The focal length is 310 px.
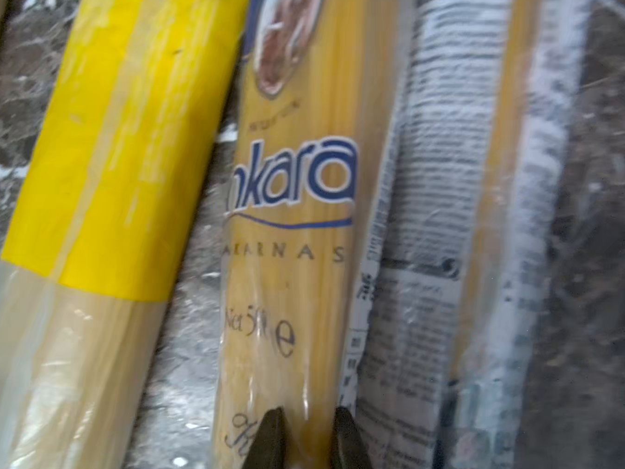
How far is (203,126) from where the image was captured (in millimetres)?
143

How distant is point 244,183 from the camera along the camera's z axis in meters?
0.105

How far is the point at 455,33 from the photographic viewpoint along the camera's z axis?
11.0 cm

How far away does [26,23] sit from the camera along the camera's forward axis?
17.5 cm

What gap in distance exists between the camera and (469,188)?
104 millimetres

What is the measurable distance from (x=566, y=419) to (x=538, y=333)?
3.3cm

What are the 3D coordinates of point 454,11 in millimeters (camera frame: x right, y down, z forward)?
(48, -71, 110)

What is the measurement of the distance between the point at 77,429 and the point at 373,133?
0.148m

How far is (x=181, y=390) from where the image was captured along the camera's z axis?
14.4 cm

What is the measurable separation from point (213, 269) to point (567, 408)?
6.40 inches

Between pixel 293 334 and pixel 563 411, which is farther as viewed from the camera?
pixel 563 411

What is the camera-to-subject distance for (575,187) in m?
0.138

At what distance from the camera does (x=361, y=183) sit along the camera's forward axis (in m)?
0.088

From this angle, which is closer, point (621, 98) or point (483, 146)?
point (483, 146)

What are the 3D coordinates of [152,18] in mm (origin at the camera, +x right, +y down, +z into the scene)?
(-70, -88, 136)

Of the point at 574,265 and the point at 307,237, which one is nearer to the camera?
the point at 307,237

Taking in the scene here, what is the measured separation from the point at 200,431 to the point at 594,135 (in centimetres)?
21.6

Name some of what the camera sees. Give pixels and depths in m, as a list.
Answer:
- yellow packet [113, 150]: 0.126 m
- Ankara bag [296, 226]: 0.087 m
